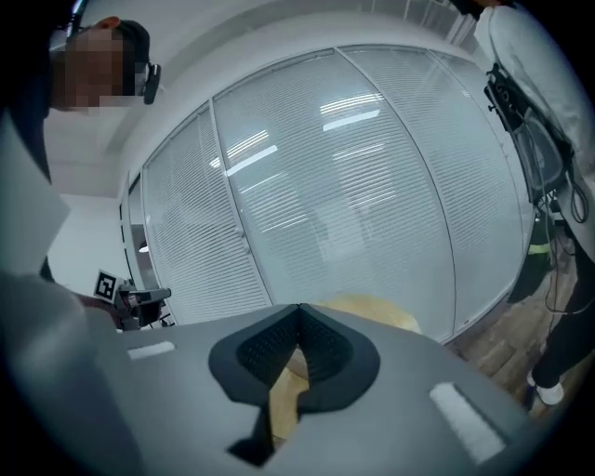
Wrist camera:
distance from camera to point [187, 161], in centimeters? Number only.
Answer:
84.6
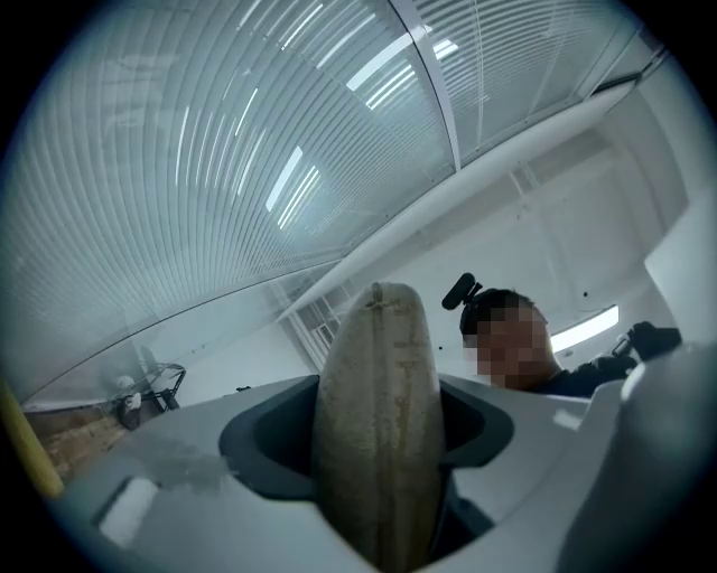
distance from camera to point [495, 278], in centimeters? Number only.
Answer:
179.5
